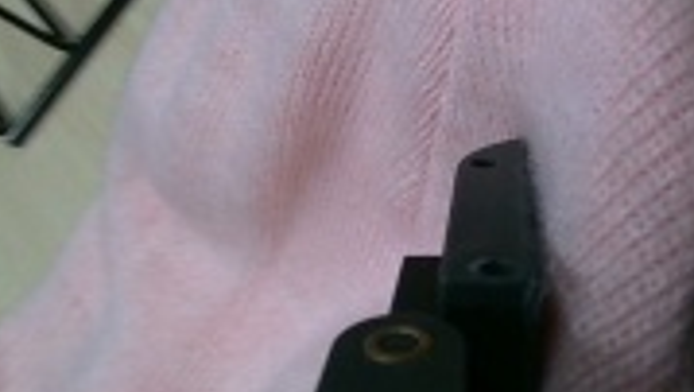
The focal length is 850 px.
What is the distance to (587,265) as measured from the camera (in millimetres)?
80

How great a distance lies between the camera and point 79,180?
26.4 cm

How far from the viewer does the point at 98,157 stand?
26.2 cm

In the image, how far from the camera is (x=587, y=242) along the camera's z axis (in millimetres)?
80

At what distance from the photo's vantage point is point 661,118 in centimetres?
8.1

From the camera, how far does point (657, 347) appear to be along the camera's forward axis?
0.076 meters

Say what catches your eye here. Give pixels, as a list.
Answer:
- pink beanie [331, 130]

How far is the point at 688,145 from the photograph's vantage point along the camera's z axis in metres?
0.081
